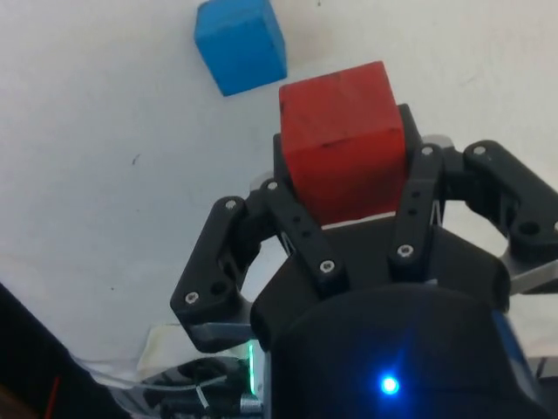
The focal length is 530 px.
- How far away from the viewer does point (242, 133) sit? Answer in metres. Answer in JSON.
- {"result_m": 0.473}
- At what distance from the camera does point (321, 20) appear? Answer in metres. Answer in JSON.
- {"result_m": 0.398}
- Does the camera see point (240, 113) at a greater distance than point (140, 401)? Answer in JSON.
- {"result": false}
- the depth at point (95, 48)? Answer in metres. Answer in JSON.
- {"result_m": 0.411}
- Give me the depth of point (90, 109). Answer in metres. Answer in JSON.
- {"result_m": 0.452}
